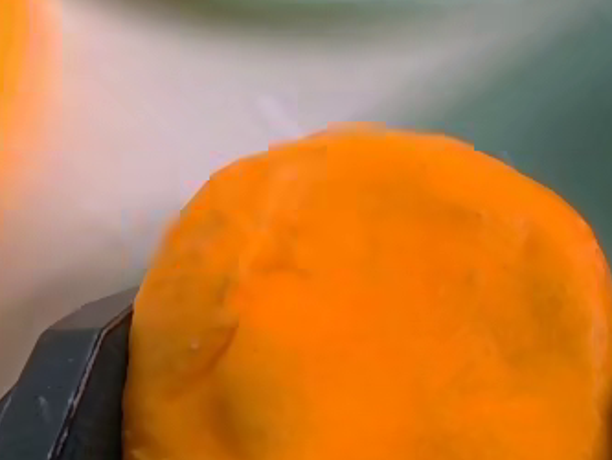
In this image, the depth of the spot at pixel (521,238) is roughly 80mm.
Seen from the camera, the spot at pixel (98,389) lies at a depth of 73mm.
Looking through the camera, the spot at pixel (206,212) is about 83mm away.
